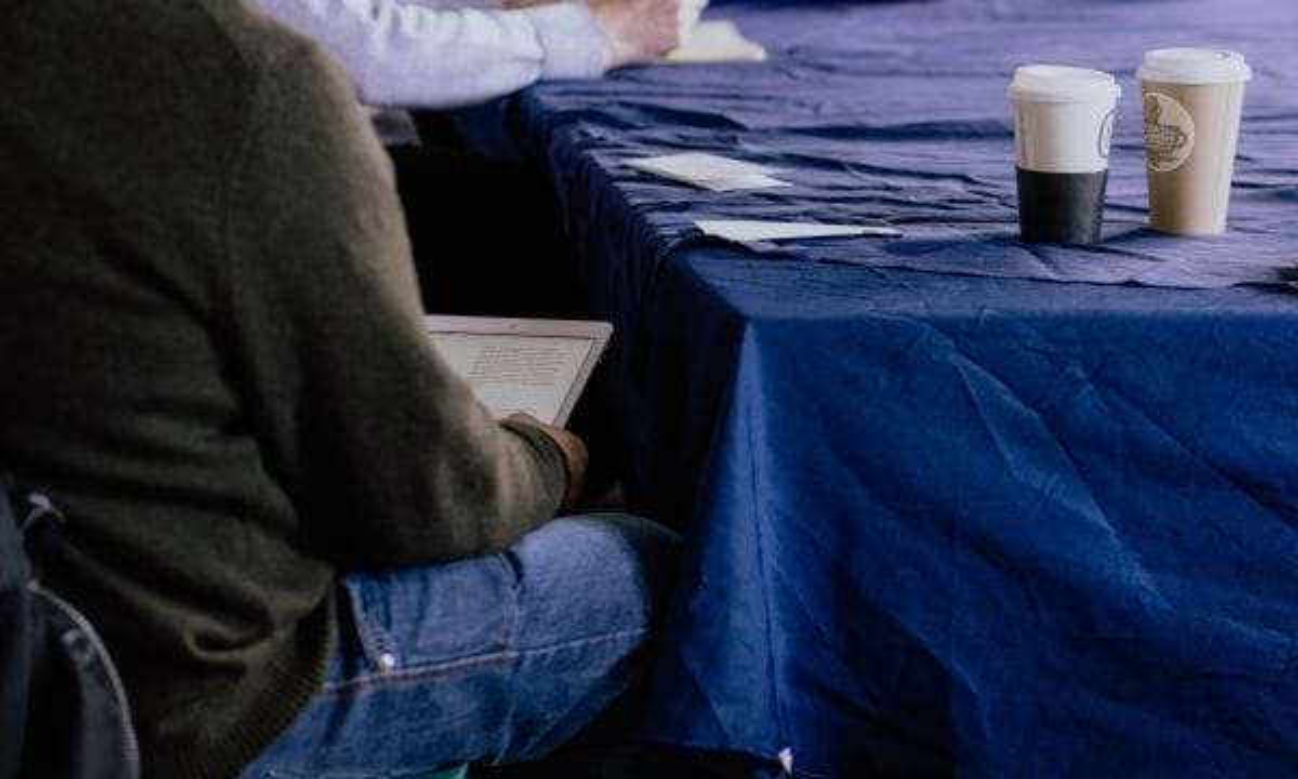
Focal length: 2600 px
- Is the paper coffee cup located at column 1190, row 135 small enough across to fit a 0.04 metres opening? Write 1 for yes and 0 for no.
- 0
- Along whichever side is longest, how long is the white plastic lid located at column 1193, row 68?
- Roughly 0.09 metres.
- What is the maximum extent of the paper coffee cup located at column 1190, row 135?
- My estimate is 0.15 metres.
